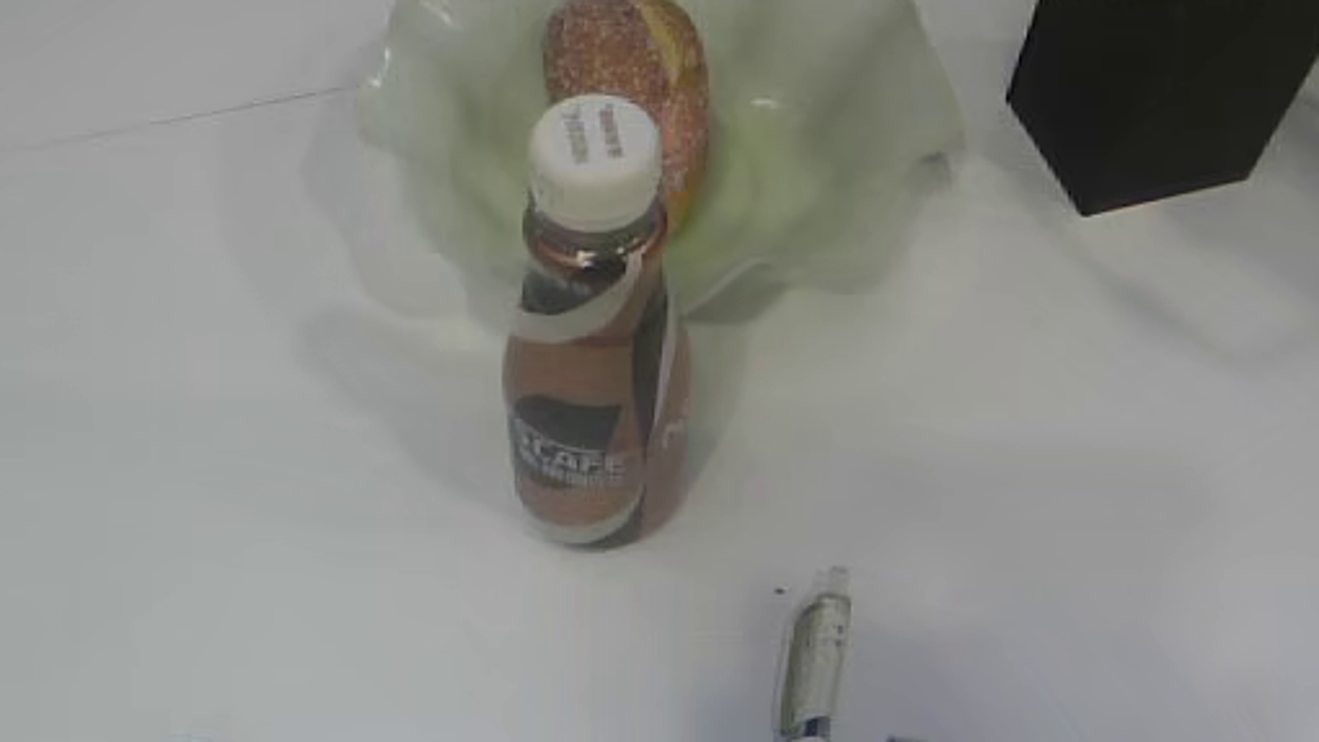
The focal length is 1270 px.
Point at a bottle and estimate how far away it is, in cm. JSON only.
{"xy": [601, 347], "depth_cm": 34.4}
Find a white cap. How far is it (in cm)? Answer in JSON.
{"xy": [593, 148], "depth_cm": 30.4}
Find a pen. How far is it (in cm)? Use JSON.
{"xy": [813, 660], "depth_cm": 39.9}
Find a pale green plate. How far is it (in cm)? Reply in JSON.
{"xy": [828, 84], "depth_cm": 50.9}
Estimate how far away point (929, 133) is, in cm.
46.1
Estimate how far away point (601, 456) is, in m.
0.376
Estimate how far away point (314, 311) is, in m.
0.491
